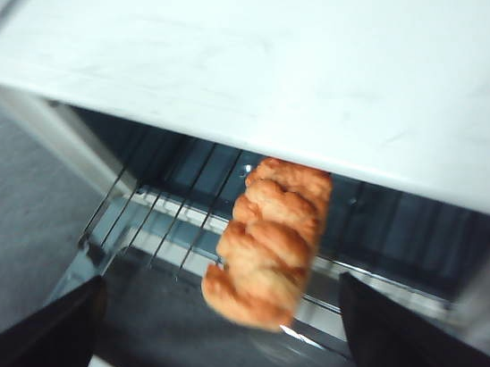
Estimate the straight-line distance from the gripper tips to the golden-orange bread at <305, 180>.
4.8 in
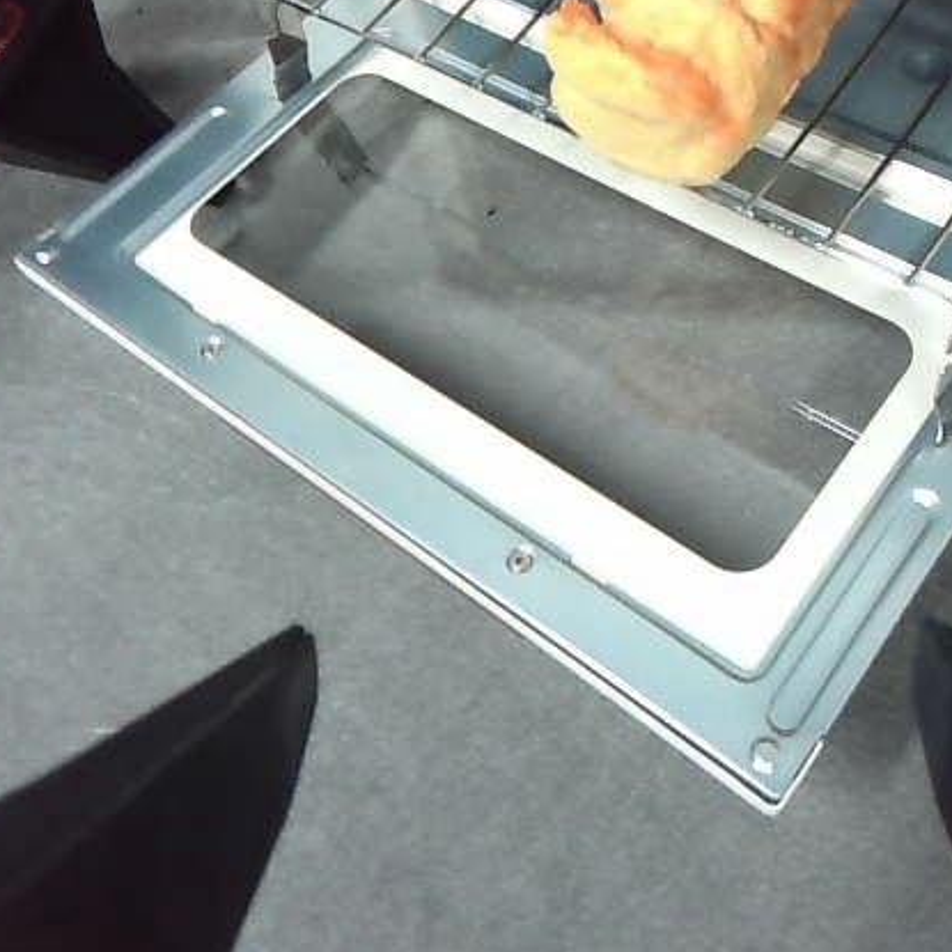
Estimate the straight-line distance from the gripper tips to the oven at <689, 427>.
8.3 in
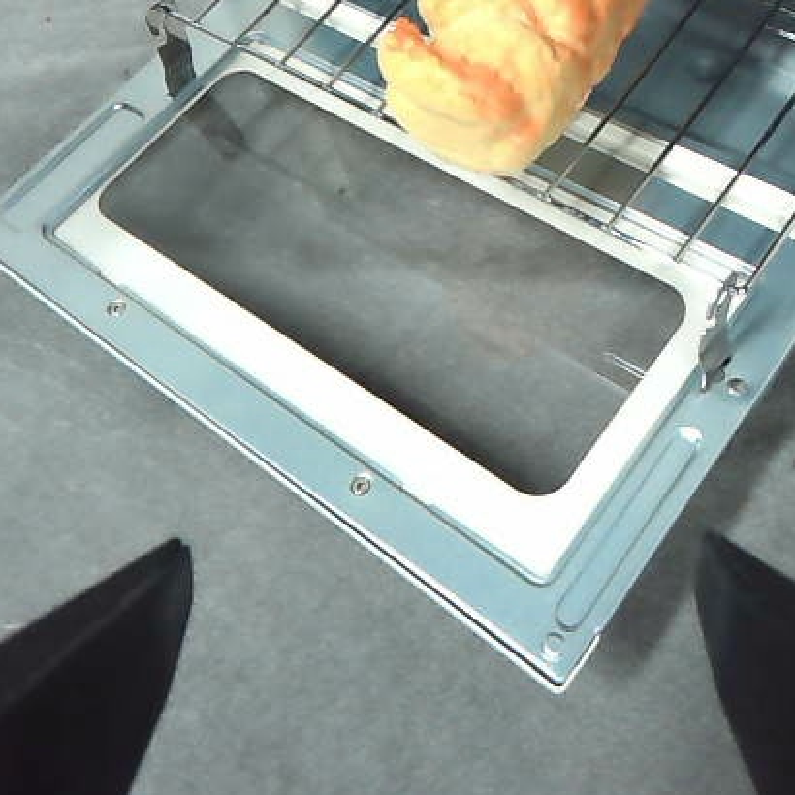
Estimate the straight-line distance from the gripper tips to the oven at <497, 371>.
8.4 in
